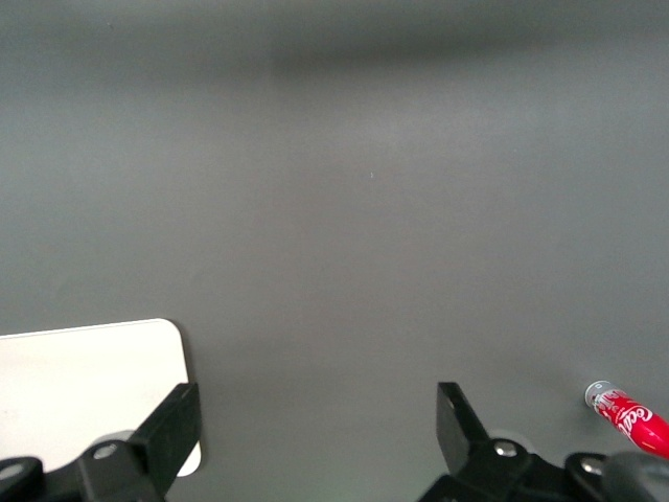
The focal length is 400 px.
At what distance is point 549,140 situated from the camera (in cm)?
59.9

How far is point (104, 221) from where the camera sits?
60.4 centimetres

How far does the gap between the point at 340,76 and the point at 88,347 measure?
0.577m

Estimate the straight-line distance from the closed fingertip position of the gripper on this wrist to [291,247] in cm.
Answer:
46.9

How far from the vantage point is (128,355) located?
2.109ft

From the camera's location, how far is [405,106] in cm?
59.0

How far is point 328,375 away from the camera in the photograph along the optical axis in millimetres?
640

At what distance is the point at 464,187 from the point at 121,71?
0.532 metres

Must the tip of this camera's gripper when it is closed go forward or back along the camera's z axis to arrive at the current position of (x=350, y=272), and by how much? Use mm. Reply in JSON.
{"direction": "forward", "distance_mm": 466}

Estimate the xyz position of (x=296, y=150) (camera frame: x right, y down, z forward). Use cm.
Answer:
(-6.3, -15.0, 59.6)

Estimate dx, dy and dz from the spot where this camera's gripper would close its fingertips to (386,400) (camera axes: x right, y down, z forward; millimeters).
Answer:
(85, 185, 490)

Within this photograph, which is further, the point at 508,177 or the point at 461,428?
the point at 508,177

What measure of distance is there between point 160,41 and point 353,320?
0.501 m

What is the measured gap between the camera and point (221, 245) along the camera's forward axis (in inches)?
24.10

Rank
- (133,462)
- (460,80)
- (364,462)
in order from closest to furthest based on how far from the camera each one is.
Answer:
(133,462) < (460,80) < (364,462)

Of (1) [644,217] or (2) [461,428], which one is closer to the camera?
(2) [461,428]

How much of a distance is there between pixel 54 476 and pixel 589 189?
69.7cm

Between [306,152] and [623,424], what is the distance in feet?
1.922

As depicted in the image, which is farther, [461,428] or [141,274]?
[141,274]

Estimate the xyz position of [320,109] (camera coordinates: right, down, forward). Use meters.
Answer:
(-0.028, -0.209, 0.589)

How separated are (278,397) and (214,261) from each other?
0.790 feet

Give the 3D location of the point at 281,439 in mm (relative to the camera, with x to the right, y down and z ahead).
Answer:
(-94, 307, 654)

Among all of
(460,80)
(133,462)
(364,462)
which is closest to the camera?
(133,462)

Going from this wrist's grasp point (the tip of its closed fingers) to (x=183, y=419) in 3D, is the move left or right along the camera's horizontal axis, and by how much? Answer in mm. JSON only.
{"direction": "left", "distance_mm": 40}

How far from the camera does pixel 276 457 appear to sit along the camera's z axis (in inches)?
25.85

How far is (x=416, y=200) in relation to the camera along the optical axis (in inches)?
23.95

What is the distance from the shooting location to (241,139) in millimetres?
594
